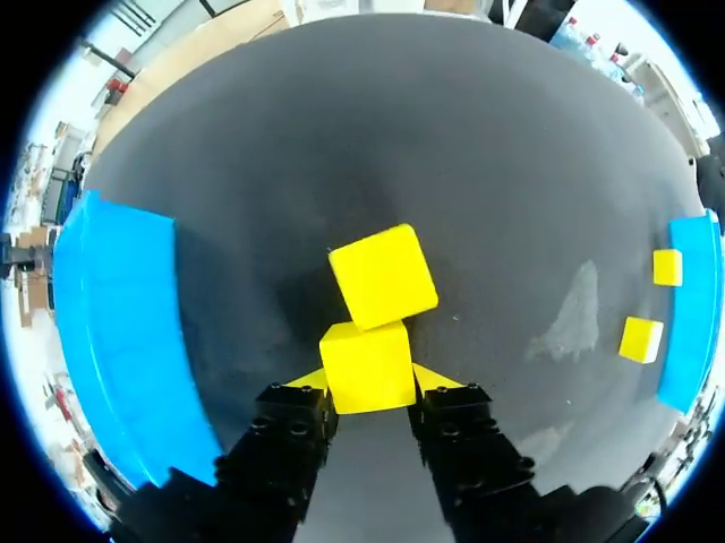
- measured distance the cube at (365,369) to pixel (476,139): 123 mm
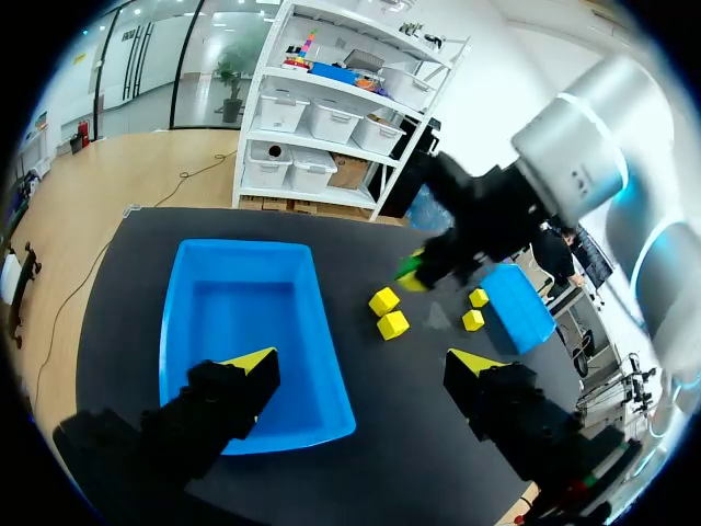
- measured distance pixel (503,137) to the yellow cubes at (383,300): 2976 mm
